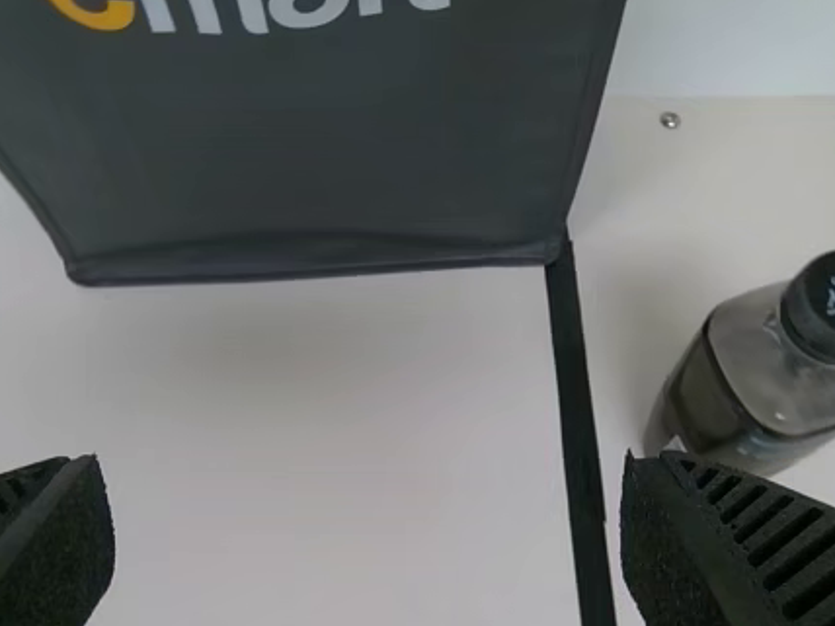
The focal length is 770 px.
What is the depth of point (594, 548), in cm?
40.1
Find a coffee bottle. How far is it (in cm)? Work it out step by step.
Pixel: (781, 365)
Opposite edges: (738, 297), (824, 441)
Apparent span = √((824 - 738)² + (441 - 297)²) = 168 px
True span ≈ 6.7 cm
Depth = focal length × true span / apparent span = 770 × 6.7 / 168 = 30.7 cm
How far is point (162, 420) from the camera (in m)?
0.43
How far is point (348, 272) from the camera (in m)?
0.46
